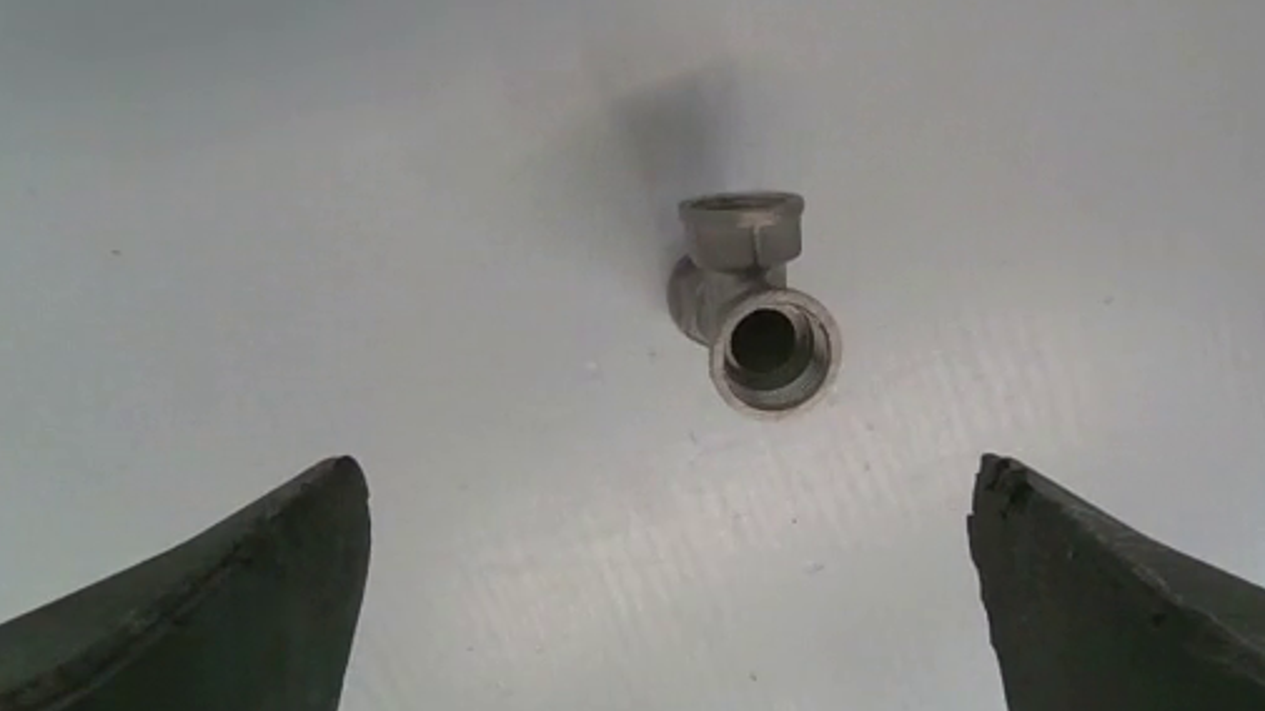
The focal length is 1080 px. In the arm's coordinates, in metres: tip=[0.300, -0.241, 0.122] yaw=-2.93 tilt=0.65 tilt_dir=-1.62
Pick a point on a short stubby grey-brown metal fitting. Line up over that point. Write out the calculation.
Short stubby grey-brown metal fitting: at (760, 326)
Going straight down, the gripper lands at: (584, 317)
Error right in the image ≈ 0.031 m
Error up in the image ≈ 0.006 m
Image right, in the arm's axes = (cos(yaw), sin(yaw)) = (cos(-2.93), sin(-2.93)) = (-0.978, -0.210)
Image up, in the arm's axes = (-sin(yaw), cos(yaw)) = (0.210, -0.978)
Move = error right × image right + error up × image up = 0.031 × (-0.978, -0.210) + 0.006 × (0.210, -0.978) = (-0.029, -0.012) m
New position = tip + move = (0.300, -0.241) + (-0.029, -0.012) = (0.271, -0.253) m
Length of the move = √((-0.029)² + (-0.012)²) = 0.031 m
Lined up before the move (within 0.02 m)? 0.031 ≥ 0.02, so no
